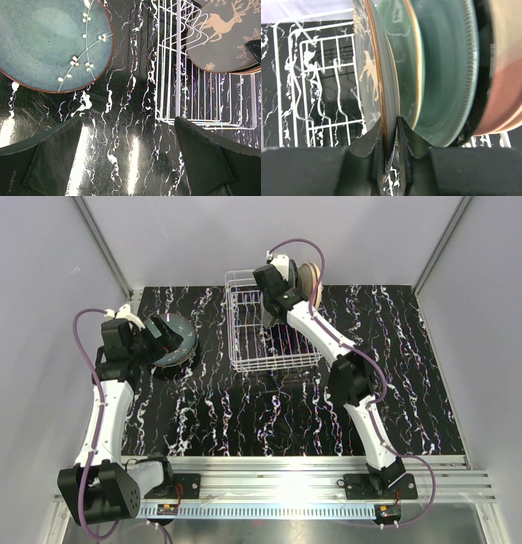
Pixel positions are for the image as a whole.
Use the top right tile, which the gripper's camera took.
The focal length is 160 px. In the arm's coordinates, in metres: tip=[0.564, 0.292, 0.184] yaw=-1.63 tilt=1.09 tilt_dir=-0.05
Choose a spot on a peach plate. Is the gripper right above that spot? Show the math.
Peach plate: pixel (505, 90)
Going straight down, the gripper lands at: (391, 120)
Offset right in the image ≈ 0.116 m
Offset up in the image ≈ 0.030 m
Image right, in the arm's axes = (cos(yaw), sin(yaw)) = (cos(-1.63), sin(-1.63)) = (-0.059, -0.998)
Image up, in the arm's axes = (-sin(yaw), cos(yaw)) = (0.998, -0.059)
Move = offset right × image right + offset up × image up = 0.116 × (-0.059, -0.998) + 0.030 × (0.998, -0.059) = (0.023, -0.118) m
New position = tip + move = (0.564, 0.292) + (0.023, -0.118) = (0.587, 0.174) m
Distance to move = √(0.023² + (-0.118)²) = 0.120 m
Lined up (within 0.02 m)? 0.120 ≥ 0.02, so no
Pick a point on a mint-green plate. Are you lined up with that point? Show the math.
Mint-green plate: pixel (444, 73)
Going straight down, the gripper lands at: (391, 120)
Offset right in the image ≈ 0.050 m
Offset up in the image ≈ 0.041 m
Image right, in the arm's axes = (cos(yaw), sin(yaw)) = (cos(-1.63), sin(-1.63)) = (-0.059, -0.998)
Image up, in the arm's axes = (-sin(yaw), cos(yaw)) = (0.998, -0.059)
Move = offset right × image right + offset up × image up = 0.050 × (-0.059, -0.998) + 0.041 × (0.998, -0.059) = (0.038, -0.052) m
New position = tip + move = (0.564, 0.292) + (0.038, -0.052) = (0.602, 0.240) m
Distance to move = √(0.038² + (-0.052)²) = 0.064 m
Lined up (within 0.02 m)? 0.064 ≥ 0.02, so no
